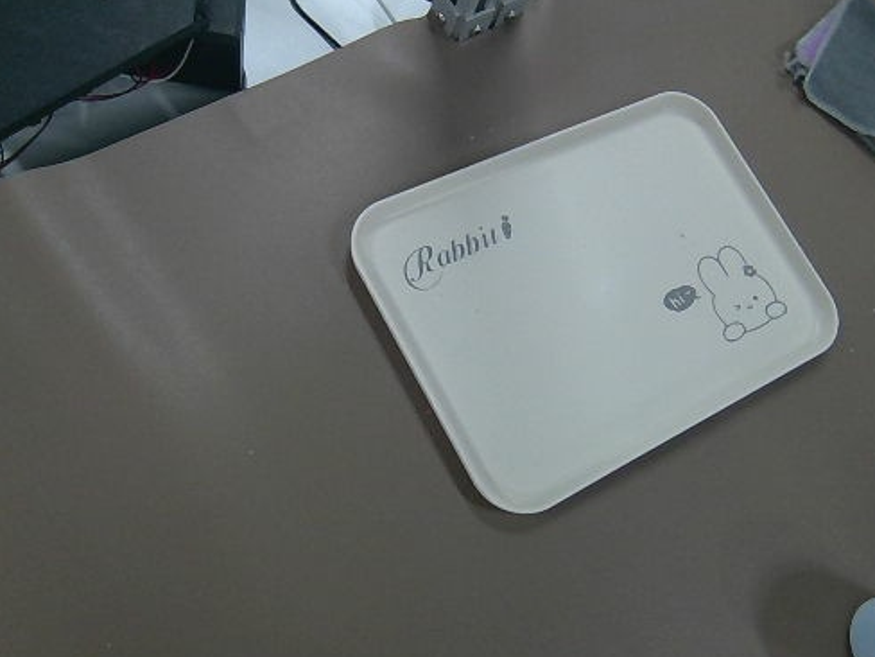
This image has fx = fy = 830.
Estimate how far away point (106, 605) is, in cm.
43.8
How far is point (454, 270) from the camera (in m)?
0.543
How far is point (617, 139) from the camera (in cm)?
60.4
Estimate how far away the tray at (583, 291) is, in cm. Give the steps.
Actual span ~ 22.3 cm
Opposite edges: (518, 148), (676, 434)
Apparent span = sqrt((676 - 518)**2 + (434 - 148)**2) = 327 px
Distance = focal length * actual span / apparent span = 830 * 22.3 / 327 = 56.6 cm
